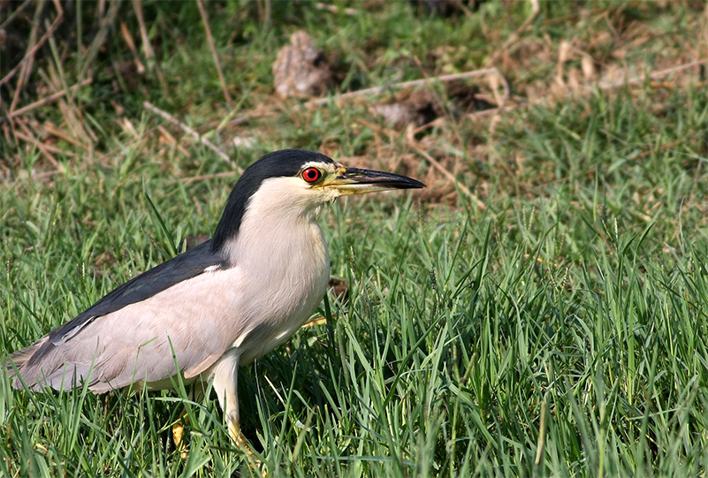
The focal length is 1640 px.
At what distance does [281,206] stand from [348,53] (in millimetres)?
7295

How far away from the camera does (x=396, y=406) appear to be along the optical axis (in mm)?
5414

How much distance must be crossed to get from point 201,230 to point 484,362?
3763mm

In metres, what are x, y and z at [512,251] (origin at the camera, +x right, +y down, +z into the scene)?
(0.79, 0.06, 8.22)

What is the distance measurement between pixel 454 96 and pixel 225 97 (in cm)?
182

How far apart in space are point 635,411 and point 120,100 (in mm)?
7698

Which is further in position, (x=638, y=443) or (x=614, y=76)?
(x=614, y=76)

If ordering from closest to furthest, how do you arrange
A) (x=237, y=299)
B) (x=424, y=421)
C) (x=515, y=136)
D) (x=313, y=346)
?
1. (x=424, y=421)
2. (x=237, y=299)
3. (x=313, y=346)
4. (x=515, y=136)

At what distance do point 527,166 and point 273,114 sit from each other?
97.2 inches

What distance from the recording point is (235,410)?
19.9 ft

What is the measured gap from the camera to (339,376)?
19.4ft

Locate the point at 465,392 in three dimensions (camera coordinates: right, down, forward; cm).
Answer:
(38, 53, 561)

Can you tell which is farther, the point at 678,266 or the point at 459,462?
the point at 678,266

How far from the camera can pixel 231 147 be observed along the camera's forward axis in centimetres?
1162

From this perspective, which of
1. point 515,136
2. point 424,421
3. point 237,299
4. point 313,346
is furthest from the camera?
point 515,136

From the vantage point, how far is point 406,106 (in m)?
11.8

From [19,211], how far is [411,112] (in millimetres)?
3390

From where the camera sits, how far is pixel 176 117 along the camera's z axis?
40.4 feet

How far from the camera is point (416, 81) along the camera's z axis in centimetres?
1215

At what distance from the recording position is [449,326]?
5.96m

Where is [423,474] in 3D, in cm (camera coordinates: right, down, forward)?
(18, 61, 428)

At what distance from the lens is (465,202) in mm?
8977

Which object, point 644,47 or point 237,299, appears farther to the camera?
point 644,47
